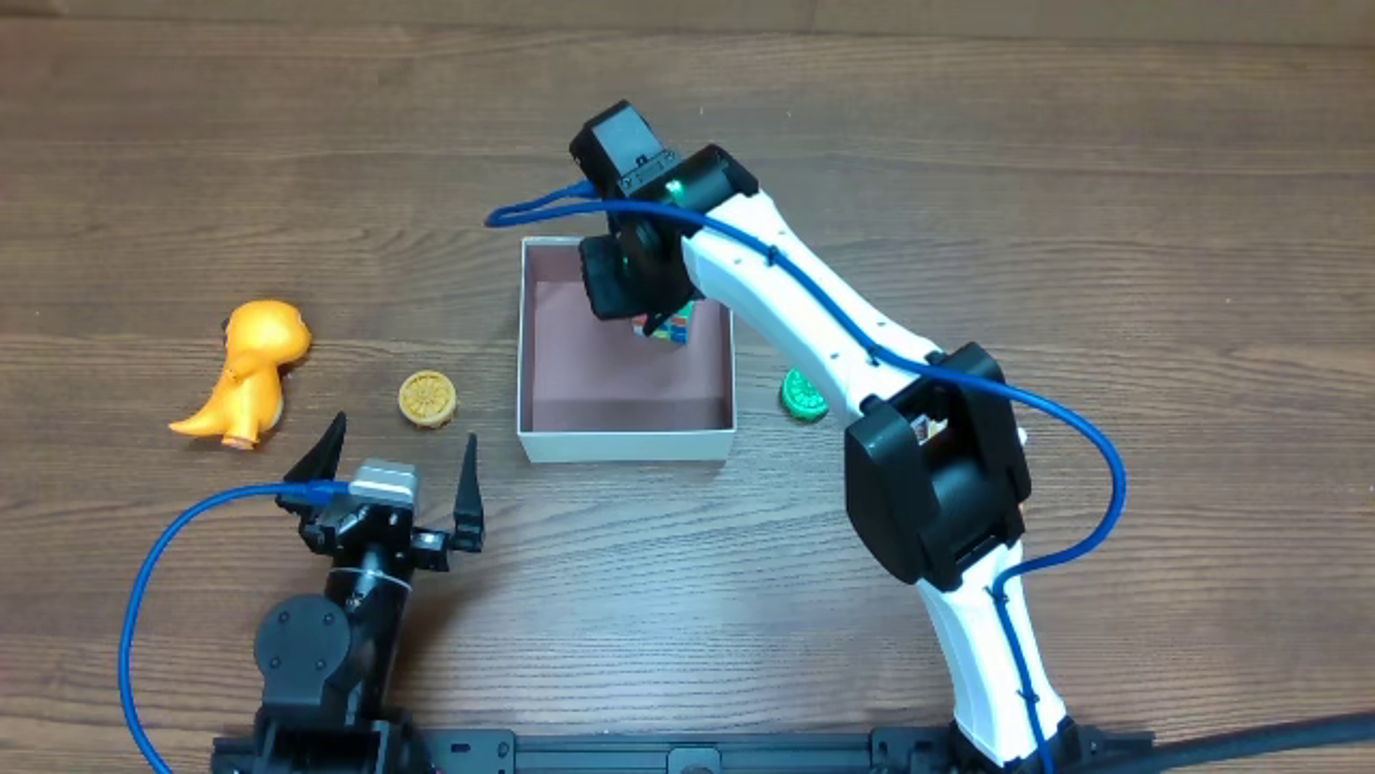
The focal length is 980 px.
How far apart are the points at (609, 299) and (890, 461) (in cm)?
35.0
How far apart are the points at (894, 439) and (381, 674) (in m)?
0.390
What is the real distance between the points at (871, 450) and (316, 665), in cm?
34.9
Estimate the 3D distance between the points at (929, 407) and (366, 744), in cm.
41.8
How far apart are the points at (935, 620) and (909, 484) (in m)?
0.160
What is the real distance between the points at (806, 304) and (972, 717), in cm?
32.7
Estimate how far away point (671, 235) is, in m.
0.625
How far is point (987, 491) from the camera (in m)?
0.560
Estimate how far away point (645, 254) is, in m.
0.645
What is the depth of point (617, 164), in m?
0.690
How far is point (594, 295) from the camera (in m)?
0.795
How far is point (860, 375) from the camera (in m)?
0.539
